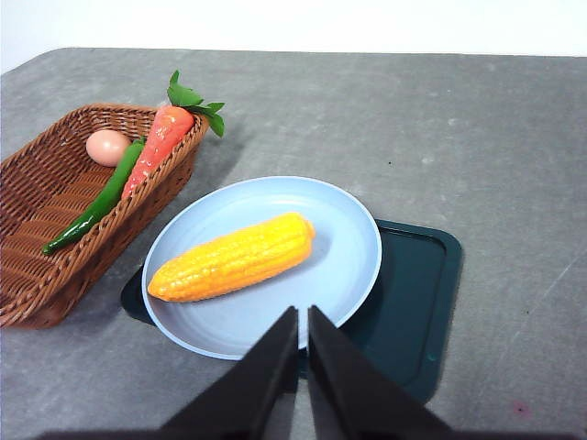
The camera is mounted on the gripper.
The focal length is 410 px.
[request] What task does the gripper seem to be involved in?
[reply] It seems to be moving toy food between the basket and the plate.
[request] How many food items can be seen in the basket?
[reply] Three items
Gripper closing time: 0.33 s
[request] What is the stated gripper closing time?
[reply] 0.33 s
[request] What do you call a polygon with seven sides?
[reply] A heptagon
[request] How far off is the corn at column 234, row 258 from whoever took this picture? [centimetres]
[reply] That's 31.8 cm.
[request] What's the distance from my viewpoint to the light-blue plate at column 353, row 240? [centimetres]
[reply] It's 36.3 cm away.
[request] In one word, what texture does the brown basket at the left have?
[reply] Woven
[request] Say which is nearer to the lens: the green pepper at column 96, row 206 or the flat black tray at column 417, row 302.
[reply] The flat black tray, I think.
